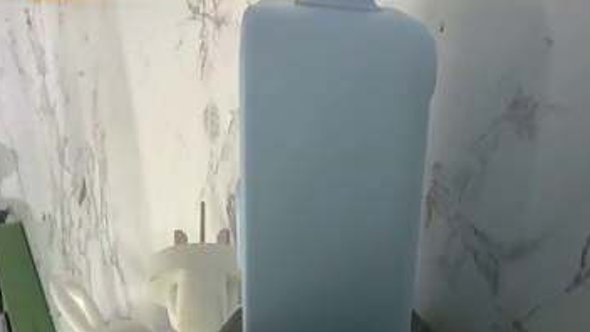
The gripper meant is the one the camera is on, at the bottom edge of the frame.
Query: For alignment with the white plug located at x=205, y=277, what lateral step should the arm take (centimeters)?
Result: left 4
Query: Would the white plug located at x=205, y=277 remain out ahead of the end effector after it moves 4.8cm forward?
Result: no
